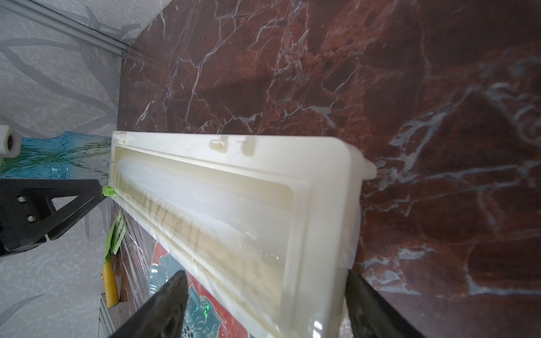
[request] Tell me the distance from the viewpoint to the point at (476, 93). Give it in mm.
[reply] 101
[request] How far is the point at (78, 266) located from the point at (153, 22), in mm?
[reply] 666
[request] Taking the point at (318, 313) as the reference, how far behind it is the point at (153, 22) in depth, in mm?
[reply] 328
[request] So which is further, the point at (460, 30) or the point at (78, 266)?
[reply] point at (78, 266)
[request] How far is the point at (401, 51) from where the picture was taken, in mm?
[reply] 122
